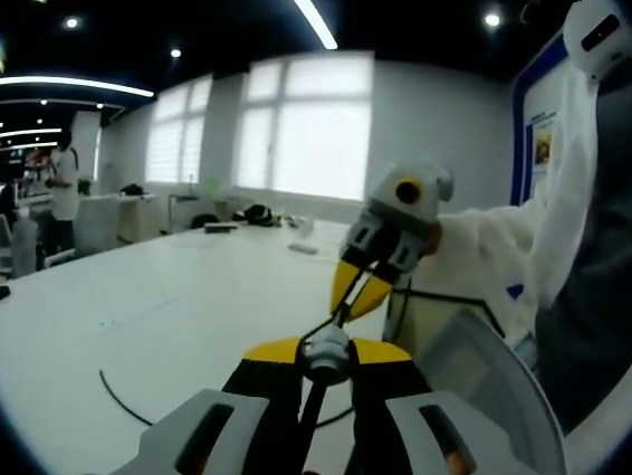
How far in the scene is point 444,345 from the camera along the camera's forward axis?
26.3cm

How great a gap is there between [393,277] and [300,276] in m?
0.696

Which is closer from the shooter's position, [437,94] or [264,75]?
[437,94]

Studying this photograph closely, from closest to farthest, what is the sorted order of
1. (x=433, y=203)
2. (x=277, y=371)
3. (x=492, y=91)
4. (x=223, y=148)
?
(x=277, y=371) < (x=433, y=203) < (x=492, y=91) < (x=223, y=148)

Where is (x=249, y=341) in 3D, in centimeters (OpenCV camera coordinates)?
(-15.2, 23.6, 48.6)

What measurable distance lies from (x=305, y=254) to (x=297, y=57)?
8.449 feet

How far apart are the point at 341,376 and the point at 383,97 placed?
2655 millimetres

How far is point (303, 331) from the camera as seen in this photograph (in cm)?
55.2

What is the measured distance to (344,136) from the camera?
93.33 inches

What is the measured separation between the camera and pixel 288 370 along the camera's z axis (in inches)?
2.91

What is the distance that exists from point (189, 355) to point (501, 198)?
277.2 cm

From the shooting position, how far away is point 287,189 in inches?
106.18

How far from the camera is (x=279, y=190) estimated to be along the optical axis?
2727 mm

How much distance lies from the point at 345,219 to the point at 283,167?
37.52 inches

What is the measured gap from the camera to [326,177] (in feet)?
8.301

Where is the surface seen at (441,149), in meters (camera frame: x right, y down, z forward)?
(1.286, -0.904, 2.056)

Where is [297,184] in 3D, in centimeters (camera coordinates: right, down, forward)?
(-21.3, -60.0, 265.1)

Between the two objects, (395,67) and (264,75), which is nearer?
(395,67)

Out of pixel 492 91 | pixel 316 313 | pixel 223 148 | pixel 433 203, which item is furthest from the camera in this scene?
pixel 223 148

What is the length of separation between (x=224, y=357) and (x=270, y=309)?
0.754 feet

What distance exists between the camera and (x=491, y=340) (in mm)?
191

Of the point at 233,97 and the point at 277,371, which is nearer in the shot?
the point at 277,371

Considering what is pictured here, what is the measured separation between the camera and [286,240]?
138.0 centimetres
